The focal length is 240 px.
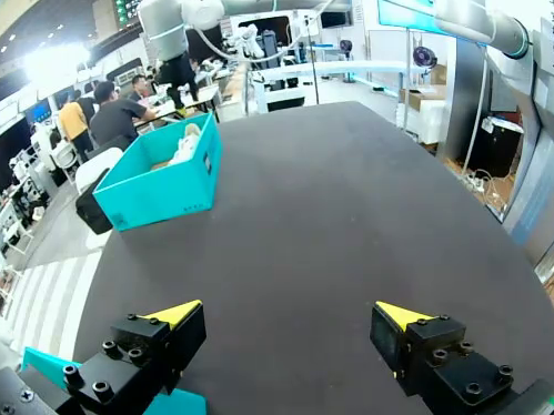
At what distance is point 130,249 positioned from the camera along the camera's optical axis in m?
0.491

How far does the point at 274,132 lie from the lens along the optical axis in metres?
0.848

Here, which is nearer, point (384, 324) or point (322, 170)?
point (384, 324)

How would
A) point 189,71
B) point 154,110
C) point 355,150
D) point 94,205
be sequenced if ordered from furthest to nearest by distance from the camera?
point 154,110, point 94,205, point 355,150, point 189,71

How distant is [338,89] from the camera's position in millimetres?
4137

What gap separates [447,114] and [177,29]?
2080 millimetres

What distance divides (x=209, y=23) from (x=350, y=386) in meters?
0.738

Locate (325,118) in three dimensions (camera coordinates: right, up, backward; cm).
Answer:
(19.5, 36.5, -89.3)

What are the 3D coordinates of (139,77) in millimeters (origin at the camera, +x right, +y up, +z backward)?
(-2038, 1922, -2621)

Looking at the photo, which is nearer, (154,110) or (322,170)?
(322,170)

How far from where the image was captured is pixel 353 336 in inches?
10.98

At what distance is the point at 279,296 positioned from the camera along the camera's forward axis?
1.153ft

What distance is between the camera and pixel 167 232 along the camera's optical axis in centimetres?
51.4

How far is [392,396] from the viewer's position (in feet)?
0.650

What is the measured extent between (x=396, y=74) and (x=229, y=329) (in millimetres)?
4441

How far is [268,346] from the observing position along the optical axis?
0.952ft

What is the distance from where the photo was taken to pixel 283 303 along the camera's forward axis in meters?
0.341

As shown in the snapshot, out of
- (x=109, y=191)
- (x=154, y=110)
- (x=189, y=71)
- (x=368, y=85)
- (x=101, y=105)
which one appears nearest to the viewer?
(x=109, y=191)

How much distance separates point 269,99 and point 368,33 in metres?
2.931

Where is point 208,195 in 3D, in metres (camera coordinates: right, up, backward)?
(-0.163, 0.028, -0.540)

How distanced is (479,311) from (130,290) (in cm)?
64.8

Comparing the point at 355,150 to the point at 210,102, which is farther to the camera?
the point at 210,102

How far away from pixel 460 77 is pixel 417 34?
81.27 inches
